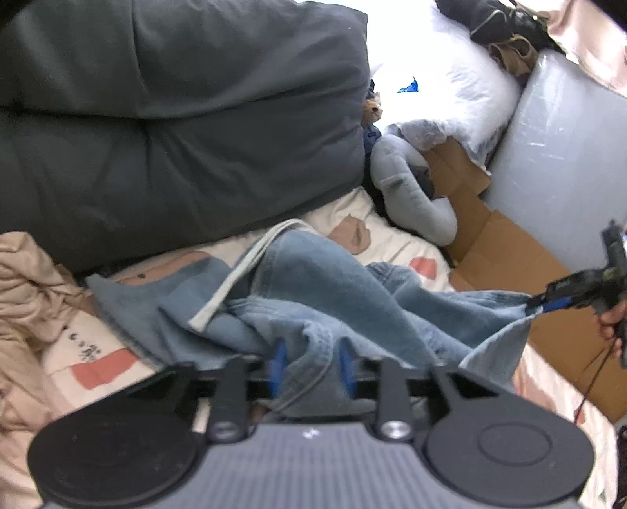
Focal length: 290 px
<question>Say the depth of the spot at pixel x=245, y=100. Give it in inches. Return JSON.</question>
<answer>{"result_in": 12.5}</answer>
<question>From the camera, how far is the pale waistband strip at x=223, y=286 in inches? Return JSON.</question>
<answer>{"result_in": 9.9}</answer>
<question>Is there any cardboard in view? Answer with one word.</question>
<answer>Yes</answer>
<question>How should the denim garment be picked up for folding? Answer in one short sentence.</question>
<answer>Pinch it by an edge and lift gently so that it can be spread flat without dragging the bedding.</answer>
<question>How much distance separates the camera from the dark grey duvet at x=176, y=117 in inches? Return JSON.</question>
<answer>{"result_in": 10.7}</answer>
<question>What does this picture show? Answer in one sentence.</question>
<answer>A black gripper with blue tips is in front of a crumpled blue denim garment on a bed with a cream patterned sheet, while another gripper at the right holds part of the garment.</answer>
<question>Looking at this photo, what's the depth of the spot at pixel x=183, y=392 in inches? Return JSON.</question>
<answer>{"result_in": 2.9}</answer>
